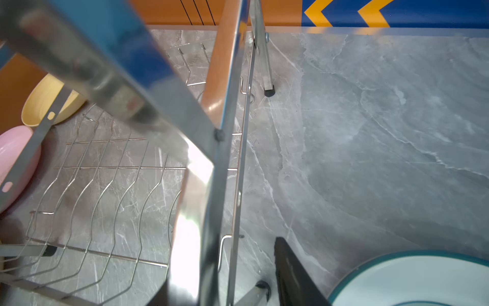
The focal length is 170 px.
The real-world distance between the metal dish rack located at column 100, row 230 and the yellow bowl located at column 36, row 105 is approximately 403mm.
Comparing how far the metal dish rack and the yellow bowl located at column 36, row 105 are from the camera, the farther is the yellow bowl.
